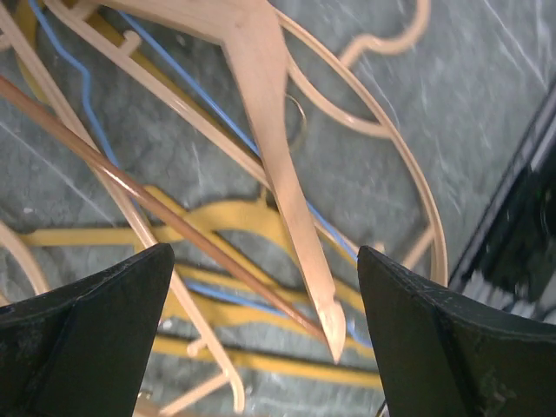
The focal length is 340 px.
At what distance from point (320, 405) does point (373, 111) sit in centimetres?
26.9

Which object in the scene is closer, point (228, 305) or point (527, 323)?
point (527, 323)

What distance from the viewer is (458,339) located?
0.07 meters

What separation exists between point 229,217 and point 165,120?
8.5cm

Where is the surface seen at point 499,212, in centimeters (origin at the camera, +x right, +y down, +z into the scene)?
(21.4, 0.2, 32.5)

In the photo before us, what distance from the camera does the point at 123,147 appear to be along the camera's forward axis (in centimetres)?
24.4

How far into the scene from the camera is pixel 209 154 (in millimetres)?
258

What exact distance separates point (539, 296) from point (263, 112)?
0.34 m

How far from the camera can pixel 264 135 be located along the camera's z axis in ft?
0.77

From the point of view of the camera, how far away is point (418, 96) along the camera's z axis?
0.29 metres

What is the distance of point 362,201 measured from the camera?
29.2cm

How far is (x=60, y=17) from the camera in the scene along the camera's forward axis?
0.680 ft

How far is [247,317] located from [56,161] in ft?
0.61

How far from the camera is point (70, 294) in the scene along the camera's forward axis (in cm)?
8.8

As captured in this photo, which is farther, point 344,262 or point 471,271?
point 471,271

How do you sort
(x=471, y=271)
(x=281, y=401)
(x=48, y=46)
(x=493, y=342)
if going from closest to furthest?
(x=493, y=342) → (x=48, y=46) → (x=281, y=401) → (x=471, y=271)

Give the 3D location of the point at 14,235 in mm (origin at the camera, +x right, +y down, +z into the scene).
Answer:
(-176, 17, 225)

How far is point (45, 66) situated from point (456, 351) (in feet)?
0.91

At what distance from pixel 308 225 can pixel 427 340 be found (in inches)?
6.71

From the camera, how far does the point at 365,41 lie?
0.880ft

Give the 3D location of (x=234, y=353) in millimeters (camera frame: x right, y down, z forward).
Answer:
(-36, 120, 286)

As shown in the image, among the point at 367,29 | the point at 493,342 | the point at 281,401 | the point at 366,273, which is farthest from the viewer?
the point at 281,401

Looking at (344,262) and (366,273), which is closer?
(366,273)
